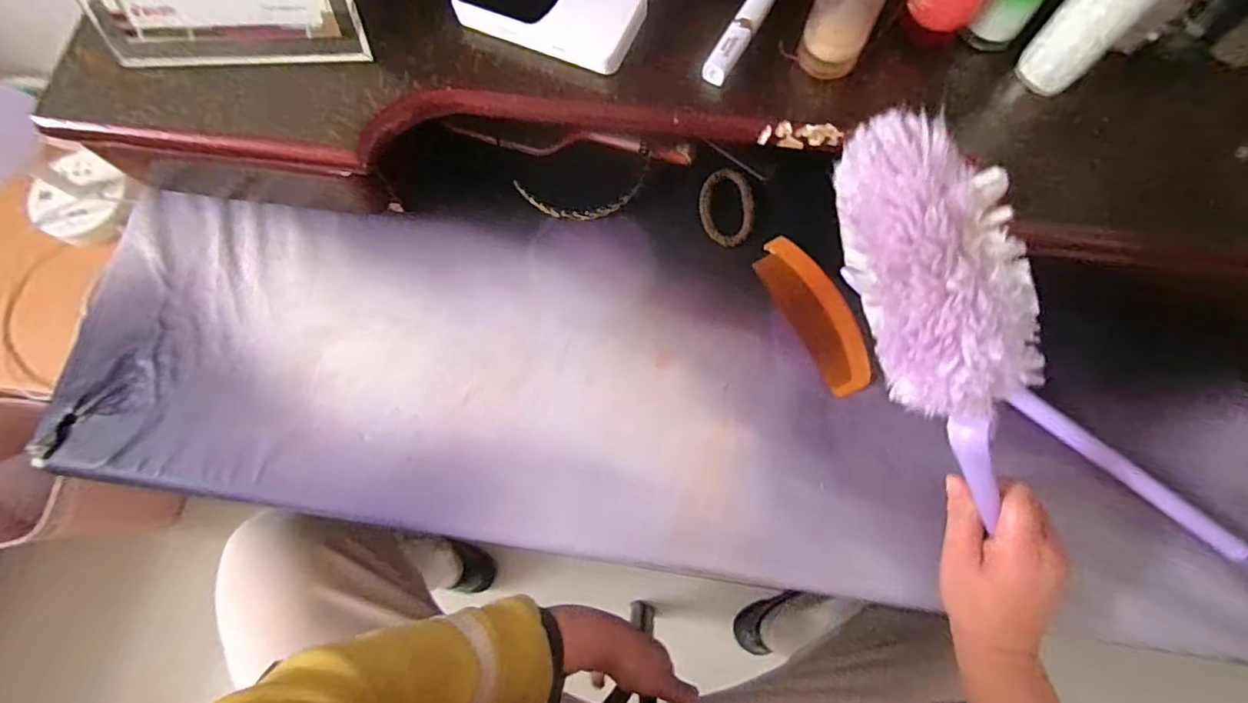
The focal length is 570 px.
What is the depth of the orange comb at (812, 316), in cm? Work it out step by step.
Endpoints: (769, 241), (864, 388)
Actual size ≈ 14.8 cm
Size in pixels = √((864 − 769)² + (388 − 241)²) = 175 px
Depth = focal length × actual size ÷ size in pixels = 570 × 14.8 ÷ 175 = 48.2 cm
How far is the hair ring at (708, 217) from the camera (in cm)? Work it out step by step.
Endpoints: (726, 168), (726, 248)
Actual size ≈ 7.2 cm
Size in pixels = 248 − 168 = 80 px
Depth = focal length × actual size ÷ size in pixels = 570 × 7.2 ÷ 80 = 51.3 cm
